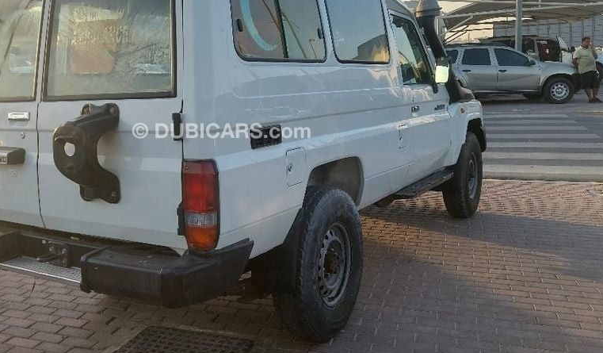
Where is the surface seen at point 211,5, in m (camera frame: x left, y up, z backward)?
(0.44, 0.84, -2.94)

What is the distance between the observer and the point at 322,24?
3954 millimetres

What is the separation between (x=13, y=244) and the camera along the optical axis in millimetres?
3470

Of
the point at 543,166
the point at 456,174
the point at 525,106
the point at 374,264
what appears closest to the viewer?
the point at 374,264

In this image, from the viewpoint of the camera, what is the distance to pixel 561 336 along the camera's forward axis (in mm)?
4049

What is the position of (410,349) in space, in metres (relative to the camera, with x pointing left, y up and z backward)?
(-0.62, -1.01, -3.81)

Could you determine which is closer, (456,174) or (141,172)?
(141,172)

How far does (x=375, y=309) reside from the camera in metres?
4.40

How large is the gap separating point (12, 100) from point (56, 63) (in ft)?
1.28

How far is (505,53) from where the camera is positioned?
767 inches

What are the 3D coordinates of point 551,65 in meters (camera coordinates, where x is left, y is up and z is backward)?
(-7.38, 3.34, -19.26)

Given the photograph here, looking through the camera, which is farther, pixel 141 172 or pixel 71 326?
pixel 71 326

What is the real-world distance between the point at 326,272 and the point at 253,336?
0.62 meters

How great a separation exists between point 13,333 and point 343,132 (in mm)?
2537

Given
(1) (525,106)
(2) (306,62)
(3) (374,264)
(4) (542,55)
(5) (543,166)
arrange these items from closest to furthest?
(2) (306,62), (3) (374,264), (5) (543,166), (1) (525,106), (4) (542,55)

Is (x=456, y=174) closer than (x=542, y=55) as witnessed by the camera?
Yes

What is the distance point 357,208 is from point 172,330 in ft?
4.88

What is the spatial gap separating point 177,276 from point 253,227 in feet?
1.66

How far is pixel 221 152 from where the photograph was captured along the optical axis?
2911 mm

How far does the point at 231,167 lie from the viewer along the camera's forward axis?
2.94 m

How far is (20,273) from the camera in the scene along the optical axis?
11.1 ft

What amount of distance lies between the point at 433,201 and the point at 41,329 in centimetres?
504

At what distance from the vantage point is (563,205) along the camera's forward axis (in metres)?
7.42
